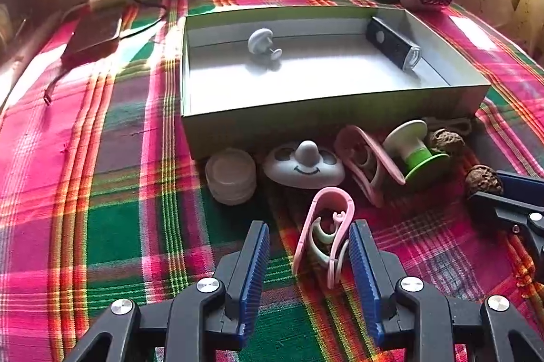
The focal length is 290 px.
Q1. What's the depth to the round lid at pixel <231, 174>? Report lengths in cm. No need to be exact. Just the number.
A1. 15

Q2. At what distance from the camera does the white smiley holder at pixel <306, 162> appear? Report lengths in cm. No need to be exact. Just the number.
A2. 15

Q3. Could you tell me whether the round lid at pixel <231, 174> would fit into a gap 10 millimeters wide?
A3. no

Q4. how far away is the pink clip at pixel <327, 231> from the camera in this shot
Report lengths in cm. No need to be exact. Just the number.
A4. 15

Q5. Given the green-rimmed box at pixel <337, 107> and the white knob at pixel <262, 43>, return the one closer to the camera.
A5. green-rimmed box

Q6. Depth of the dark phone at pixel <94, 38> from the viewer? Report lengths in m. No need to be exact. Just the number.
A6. 0.25

